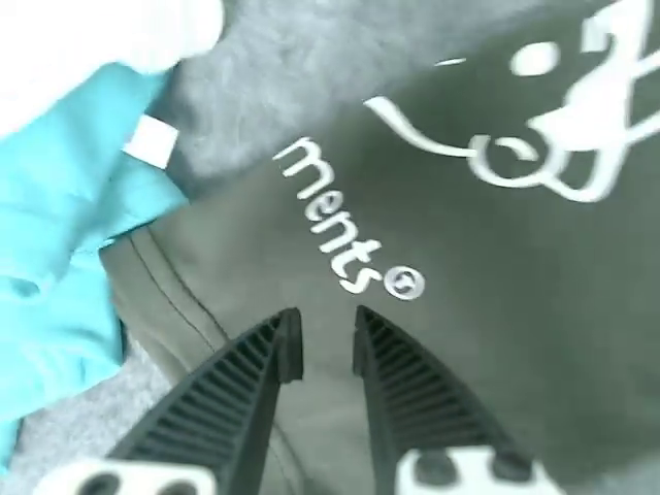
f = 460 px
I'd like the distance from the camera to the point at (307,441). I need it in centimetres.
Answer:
18.3
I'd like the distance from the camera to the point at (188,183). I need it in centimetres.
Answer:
17.5
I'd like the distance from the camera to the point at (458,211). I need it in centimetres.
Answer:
16.3
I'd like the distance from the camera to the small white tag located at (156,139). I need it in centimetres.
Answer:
15.1
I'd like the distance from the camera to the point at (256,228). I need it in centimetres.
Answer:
16.9
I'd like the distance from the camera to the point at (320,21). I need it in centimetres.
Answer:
16.4
